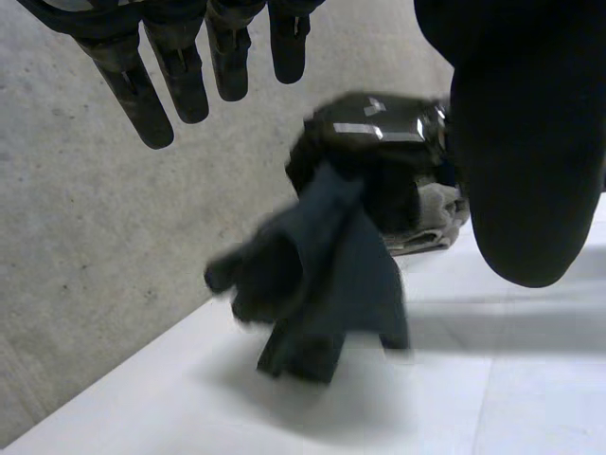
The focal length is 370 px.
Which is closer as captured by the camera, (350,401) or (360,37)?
(350,401)

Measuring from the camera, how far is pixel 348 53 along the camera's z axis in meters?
1.340

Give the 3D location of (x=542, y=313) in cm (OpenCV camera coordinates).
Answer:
(24.1, 8.4, 37.3)

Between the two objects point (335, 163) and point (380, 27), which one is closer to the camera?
point (335, 163)

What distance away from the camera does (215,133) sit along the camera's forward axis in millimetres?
812

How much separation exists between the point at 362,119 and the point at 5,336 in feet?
1.771

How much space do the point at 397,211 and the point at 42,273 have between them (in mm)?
516

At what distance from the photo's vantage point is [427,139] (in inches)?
10.71

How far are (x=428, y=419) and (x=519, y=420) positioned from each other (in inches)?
2.58

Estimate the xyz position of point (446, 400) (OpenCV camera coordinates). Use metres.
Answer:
(0.120, 0.143, 0.310)

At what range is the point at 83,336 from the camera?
0.567 m

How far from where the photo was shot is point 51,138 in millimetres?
560

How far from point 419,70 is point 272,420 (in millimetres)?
1990

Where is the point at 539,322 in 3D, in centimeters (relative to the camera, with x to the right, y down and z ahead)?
(23.1, 9.1, 36.2)

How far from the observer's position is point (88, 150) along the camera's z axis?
23.62 inches

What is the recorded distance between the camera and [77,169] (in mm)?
584

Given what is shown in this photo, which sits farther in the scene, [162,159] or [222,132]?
[222,132]

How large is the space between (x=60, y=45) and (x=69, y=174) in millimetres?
208

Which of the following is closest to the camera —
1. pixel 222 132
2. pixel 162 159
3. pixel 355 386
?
pixel 355 386

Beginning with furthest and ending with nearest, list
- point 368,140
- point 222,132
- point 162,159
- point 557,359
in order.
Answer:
point 222,132
point 162,159
point 557,359
point 368,140

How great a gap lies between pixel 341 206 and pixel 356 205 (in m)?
0.013

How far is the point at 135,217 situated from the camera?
0.651 metres

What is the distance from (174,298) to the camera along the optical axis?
695 mm
